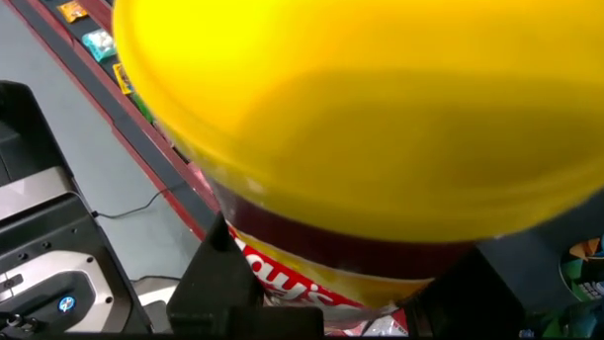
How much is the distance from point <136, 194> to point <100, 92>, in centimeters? 53 centimeters.
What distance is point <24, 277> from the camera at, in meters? 0.39 meters.
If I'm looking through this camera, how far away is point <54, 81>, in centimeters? 151 centimeters.
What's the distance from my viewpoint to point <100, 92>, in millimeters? 1428 millimeters.
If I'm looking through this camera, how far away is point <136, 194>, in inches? 50 inches.
